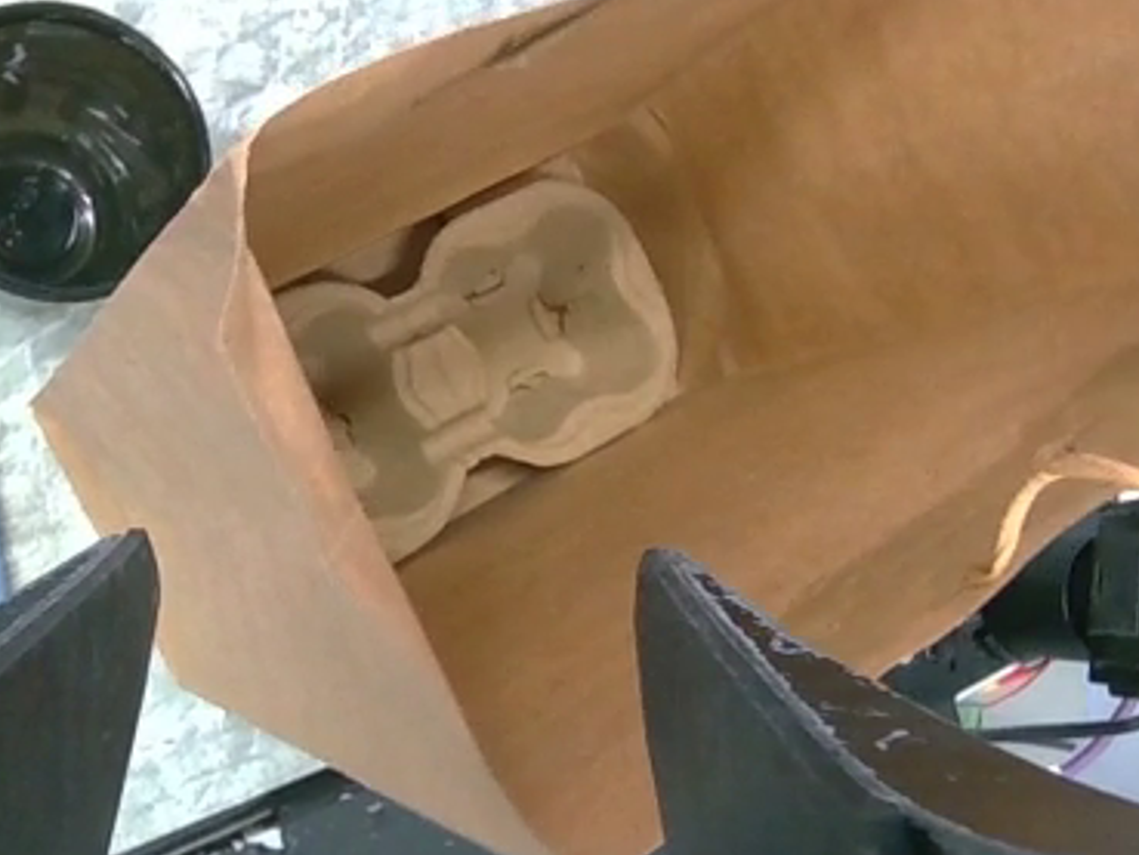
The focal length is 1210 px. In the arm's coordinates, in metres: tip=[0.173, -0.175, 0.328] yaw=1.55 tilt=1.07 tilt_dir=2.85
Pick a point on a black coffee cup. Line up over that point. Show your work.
Black coffee cup: pixel (57, 143)
Going straight down, the gripper lands at: (309, 565)
Gap right in the image ≈ -0.004 m
Gap up in the image ≈ 0.152 m
Image right, in the arm's axes = (cos(yaw), sin(yaw)) = (cos(1.55), sin(1.55)) = (0.021, 1.000)
Image up, in the arm's axes = (-sin(yaw), cos(yaw)) = (-1.000, 0.021)
Move = gap right × image right + gap up × image up = -0.004 × (0.021, 1.000) + 0.152 × (-1.000, 0.021) = (-0.152, -0.001) m
New position = tip + move = (0.173, -0.175) + (-0.152, -0.001) = (0.021, -0.176) m
Distance to move = √((-0.152)² + (-0.001)²) = 0.152 m
Lined up before the move (within 0.02 m)? 0.152 ≥ 0.02, so no
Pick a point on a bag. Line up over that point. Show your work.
Bag: pixel (970, 137)
Going straight down, the gripper lands at: (309, 565)
Gap right in the image ≈ 0.233 m
Gap up in the image ≈ 0.133 m
Image right, in the arm's axes = (cos(yaw), sin(yaw)) = (cos(1.55), sin(1.55)) = (0.021, 1.000)
Image up, in the arm's axes = (-sin(yaw), cos(yaw)) = (-1.000, 0.021)
Move = gap right × image right + gap up × image up = 0.233 × (0.021, 1.000) + 0.133 × (-1.000, 0.021) = (-0.128, 0.236) m
New position = tip + move = (0.173, -0.175) + (-0.128, 0.236) = (0.045, 0.061) m
Distance to move = √((-0.128)² + 0.236²) = 0.268 m
Lined up before the move (within 0.02 m)? 0.268 ≥ 0.02, so no
